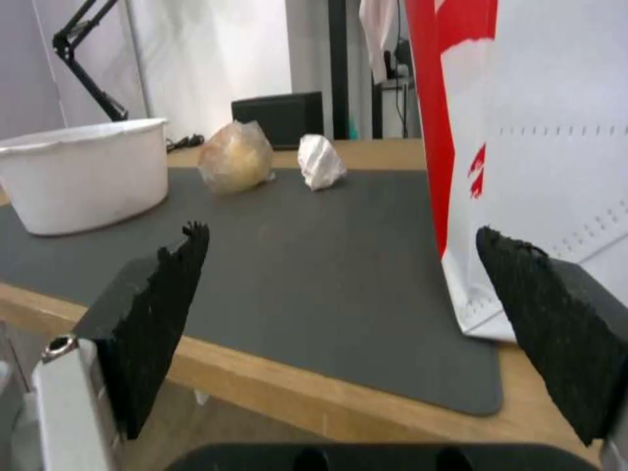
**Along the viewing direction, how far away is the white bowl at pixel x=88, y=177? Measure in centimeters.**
39.0cm

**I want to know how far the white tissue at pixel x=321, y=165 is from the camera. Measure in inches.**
18.0in

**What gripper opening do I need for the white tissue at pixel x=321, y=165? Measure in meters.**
0.052m

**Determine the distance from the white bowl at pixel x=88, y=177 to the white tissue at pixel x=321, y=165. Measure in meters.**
0.299m

